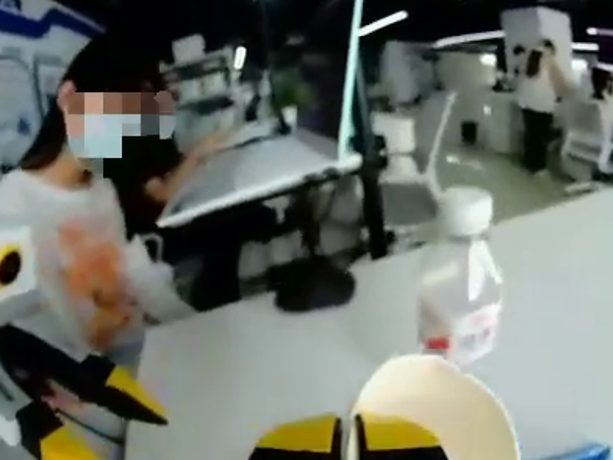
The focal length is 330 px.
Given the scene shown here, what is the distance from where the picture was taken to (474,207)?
162 millimetres

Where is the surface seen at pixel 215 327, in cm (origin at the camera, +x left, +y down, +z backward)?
(11.4, 11.8, -38.6)

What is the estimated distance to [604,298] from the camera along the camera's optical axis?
0.269 m

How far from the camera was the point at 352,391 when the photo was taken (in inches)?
10.27

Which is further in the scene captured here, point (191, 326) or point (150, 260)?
point (150, 260)

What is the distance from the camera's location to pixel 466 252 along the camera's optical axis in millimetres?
173

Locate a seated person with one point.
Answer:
[80, 235]

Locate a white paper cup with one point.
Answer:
(435, 418)

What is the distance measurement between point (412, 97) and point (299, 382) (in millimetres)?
4345

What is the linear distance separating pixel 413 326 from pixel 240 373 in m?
0.185

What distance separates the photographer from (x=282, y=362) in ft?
1.027

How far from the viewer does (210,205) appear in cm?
37.4

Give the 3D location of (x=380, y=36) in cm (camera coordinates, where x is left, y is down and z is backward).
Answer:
(-92.4, -262.7, -384.9)

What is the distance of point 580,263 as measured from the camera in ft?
1.110

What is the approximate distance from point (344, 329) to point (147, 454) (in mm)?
240

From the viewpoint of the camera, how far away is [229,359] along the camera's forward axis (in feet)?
1.083

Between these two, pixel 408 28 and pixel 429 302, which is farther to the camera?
pixel 408 28

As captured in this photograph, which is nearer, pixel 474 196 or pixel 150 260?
pixel 474 196

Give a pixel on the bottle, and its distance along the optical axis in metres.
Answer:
(458,293), 0.175 metres

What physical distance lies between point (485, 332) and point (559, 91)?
317.0 cm
